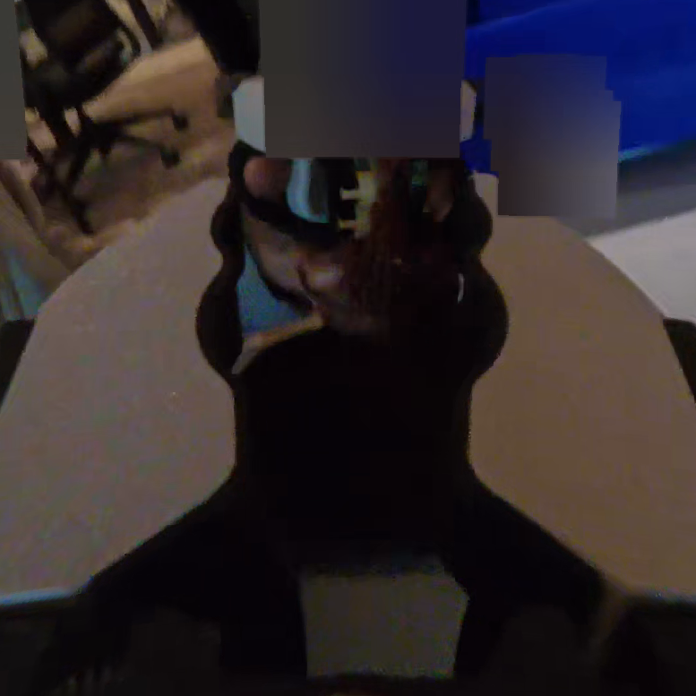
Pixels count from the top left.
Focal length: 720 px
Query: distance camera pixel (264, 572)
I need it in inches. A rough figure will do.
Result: 12
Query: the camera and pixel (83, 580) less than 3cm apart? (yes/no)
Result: no
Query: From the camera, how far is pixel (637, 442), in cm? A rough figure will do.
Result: 8
